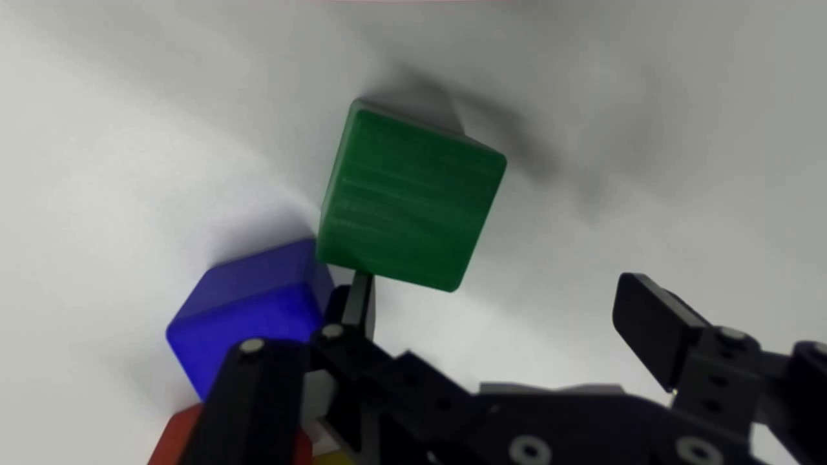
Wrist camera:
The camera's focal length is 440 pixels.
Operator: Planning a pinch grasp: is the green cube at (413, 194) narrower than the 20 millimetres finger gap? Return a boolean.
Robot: false
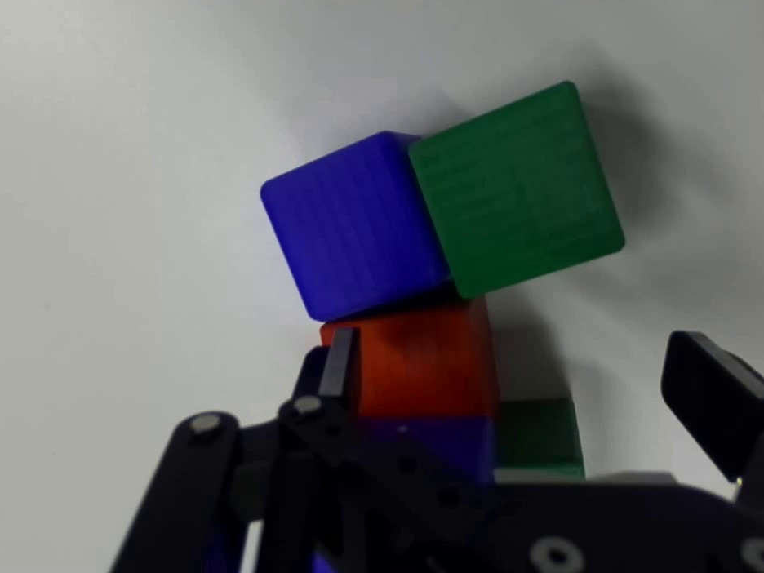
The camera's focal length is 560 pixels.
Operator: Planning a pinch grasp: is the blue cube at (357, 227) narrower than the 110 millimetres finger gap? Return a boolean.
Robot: true
